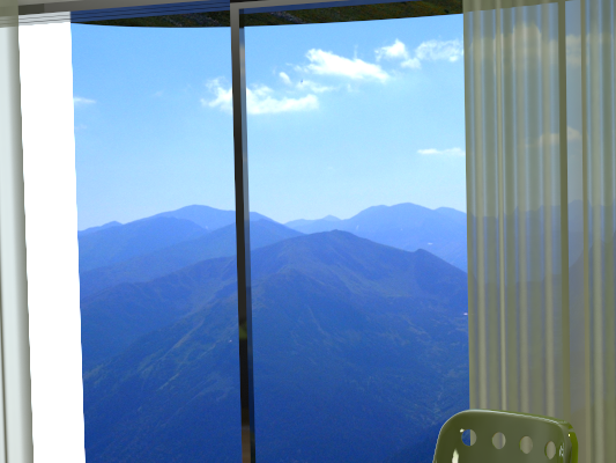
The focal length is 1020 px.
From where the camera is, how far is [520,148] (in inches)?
180

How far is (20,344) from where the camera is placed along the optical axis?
499 centimetres

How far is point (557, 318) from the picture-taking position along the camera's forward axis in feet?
14.8

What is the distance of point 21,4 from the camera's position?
5153 millimetres

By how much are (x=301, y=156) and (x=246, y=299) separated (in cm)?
628

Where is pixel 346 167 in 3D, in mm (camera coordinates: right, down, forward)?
(407, -683, 11089)

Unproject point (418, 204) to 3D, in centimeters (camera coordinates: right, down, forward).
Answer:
(118, -28, 1096)

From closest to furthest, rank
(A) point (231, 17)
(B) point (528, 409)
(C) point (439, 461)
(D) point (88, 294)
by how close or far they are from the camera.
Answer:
1. (C) point (439, 461)
2. (B) point (528, 409)
3. (A) point (231, 17)
4. (D) point (88, 294)

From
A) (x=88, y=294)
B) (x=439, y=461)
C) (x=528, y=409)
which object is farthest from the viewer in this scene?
(x=88, y=294)

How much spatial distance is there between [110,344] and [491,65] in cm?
713

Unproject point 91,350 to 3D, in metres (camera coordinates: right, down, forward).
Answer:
(-2.29, 1.25, 10.74)

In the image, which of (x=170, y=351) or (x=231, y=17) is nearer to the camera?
(x=231, y=17)

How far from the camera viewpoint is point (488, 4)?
15.1ft

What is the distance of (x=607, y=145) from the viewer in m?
4.50

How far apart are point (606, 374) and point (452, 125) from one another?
6675 millimetres

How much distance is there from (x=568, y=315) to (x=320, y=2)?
1845 millimetres

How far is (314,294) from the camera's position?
36.4ft

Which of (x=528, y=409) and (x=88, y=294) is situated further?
(x=88, y=294)

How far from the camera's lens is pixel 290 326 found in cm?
1110

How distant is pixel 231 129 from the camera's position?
439 inches

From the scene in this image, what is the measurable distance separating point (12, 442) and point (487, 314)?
2391mm

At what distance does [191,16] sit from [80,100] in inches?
59.2

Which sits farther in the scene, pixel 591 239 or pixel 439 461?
pixel 591 239
